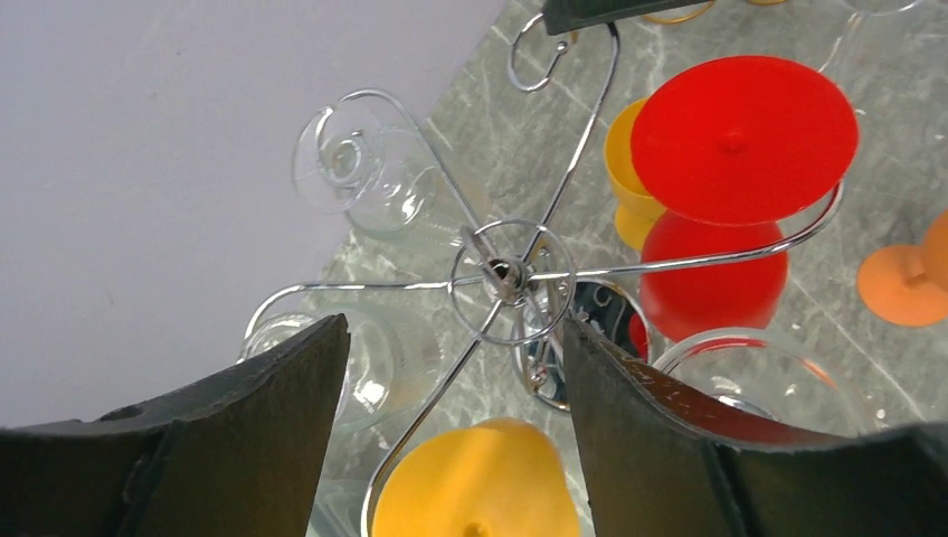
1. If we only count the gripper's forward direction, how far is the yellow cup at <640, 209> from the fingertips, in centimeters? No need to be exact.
21
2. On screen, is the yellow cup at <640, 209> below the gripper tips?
no
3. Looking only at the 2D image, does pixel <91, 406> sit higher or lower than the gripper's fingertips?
lower
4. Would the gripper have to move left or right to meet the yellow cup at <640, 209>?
right
